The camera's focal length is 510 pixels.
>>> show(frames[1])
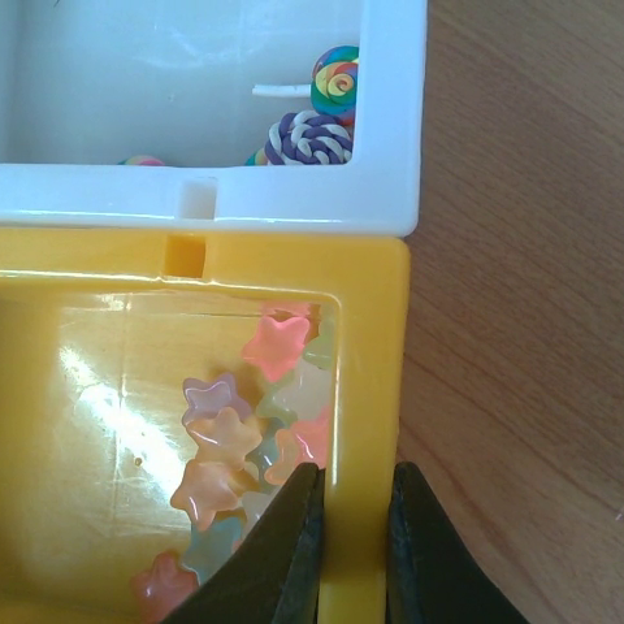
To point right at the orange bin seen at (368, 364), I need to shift 0.1 centimetres to the right and 3.1 centimetres up.
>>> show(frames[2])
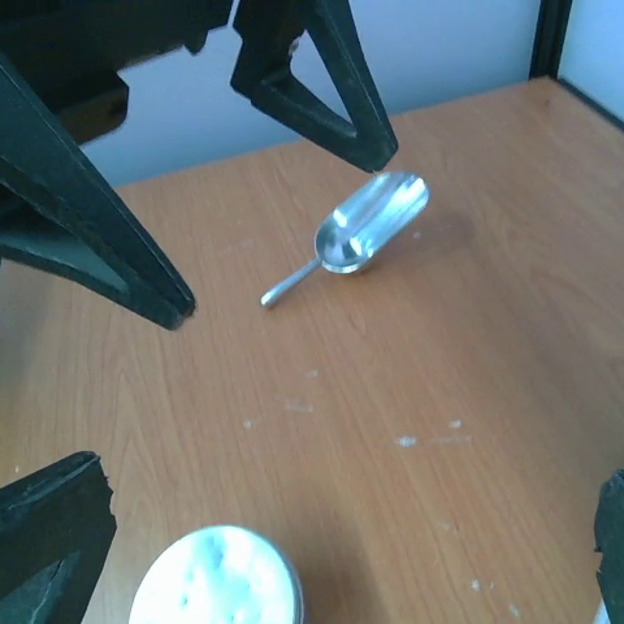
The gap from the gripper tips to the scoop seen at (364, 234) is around 37.6 centimetres.
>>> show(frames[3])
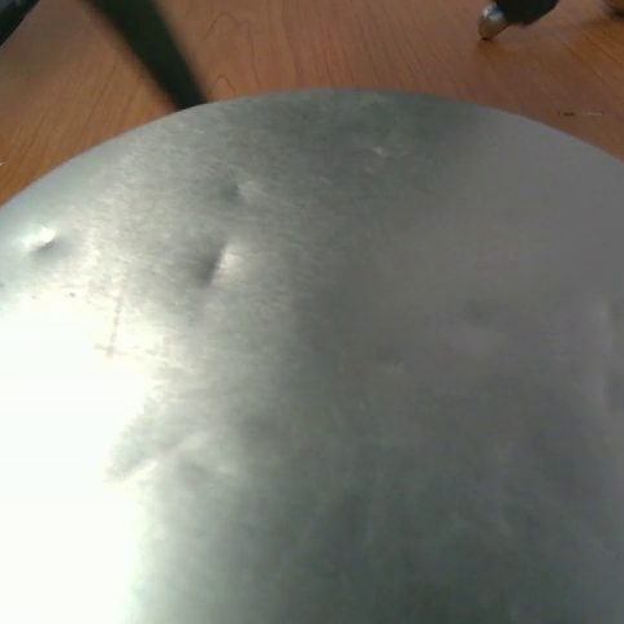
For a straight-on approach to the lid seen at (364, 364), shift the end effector 0.1 centimetres to the right and 4.9 centimetres up.
